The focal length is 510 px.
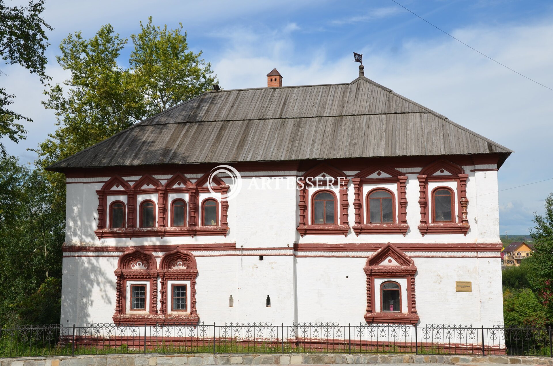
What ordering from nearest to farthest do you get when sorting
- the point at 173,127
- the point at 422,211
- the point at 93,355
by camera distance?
the point at 93,355, the point at 422,211, the point at 173,127

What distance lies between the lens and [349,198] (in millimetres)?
17656

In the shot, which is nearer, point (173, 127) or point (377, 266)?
point (377, 266)

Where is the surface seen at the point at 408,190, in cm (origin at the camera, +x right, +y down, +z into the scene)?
(445, 26, 1720)

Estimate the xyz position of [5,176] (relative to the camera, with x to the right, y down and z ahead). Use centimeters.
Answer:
(-1272, -30, 2392)

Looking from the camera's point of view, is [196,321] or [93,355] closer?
[93,355]

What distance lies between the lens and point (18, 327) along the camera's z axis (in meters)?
15.4

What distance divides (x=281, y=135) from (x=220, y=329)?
7.22 m

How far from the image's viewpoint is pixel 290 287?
17.2 metres

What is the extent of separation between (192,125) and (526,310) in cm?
1569

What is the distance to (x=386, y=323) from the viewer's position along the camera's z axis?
16656mm

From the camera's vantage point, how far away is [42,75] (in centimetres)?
1831

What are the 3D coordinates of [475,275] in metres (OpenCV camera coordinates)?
(6.34, 2.95, 16.27)

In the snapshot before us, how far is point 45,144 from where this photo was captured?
2667cm

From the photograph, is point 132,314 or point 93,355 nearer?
point 93,355

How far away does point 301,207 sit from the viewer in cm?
1778

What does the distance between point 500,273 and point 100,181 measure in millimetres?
14335

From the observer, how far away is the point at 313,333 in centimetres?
1712

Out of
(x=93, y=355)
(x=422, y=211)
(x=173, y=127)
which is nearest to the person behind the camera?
(x=93, y=355)

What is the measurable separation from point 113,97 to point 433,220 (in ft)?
57.9

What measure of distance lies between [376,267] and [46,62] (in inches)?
534

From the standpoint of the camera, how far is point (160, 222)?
18.6 m

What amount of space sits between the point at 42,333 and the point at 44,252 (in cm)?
1193
